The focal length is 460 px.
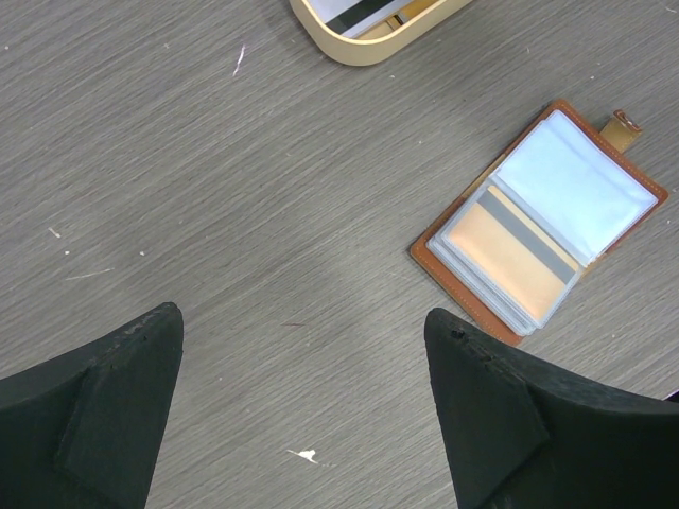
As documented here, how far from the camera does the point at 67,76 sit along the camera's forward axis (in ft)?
1.073

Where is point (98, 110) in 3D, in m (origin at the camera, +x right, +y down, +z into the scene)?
(-0.179, -0.107, 0.328)

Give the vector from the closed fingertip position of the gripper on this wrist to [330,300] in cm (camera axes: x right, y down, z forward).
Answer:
(0.5, 1.5, 18.3)

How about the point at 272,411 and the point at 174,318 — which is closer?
the point at 174,318

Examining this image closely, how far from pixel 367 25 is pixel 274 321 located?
22.1cm

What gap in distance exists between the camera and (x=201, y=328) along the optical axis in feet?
1.070

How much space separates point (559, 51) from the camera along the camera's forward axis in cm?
34.9

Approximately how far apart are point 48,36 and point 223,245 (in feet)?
0.676

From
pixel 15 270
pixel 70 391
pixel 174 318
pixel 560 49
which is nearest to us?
pixel 70 391

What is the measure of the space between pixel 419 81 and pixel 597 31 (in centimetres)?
13.8

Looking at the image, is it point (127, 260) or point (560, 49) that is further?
point (560, 49)

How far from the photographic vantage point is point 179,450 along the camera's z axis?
0.322 m

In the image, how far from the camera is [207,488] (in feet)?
1.057

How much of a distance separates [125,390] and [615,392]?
95 mm

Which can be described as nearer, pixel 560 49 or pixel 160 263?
pixel 160 263

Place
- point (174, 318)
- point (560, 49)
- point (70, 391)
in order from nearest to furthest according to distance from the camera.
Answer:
point (70, 391)
point (174, 318)
point (560, 49)

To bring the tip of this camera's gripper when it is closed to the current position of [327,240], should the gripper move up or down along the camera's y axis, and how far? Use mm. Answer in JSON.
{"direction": "up", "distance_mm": 29}

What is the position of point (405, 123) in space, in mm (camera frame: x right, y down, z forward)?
(48, -96, 340)

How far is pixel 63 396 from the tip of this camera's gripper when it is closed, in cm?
8.3

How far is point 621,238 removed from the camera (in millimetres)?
345

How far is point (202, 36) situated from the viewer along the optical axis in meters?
0.334

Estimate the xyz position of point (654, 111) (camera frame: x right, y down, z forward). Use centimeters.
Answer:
(23.1, -10.5, 35.1)

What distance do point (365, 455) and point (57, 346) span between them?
23.7 centimetres

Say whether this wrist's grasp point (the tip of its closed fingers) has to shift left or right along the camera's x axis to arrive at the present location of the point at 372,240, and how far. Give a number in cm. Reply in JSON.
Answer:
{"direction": "right", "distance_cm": 3.6}

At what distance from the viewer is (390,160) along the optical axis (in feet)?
1.110

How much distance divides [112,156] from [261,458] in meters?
0.246

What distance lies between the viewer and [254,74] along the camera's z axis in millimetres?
335
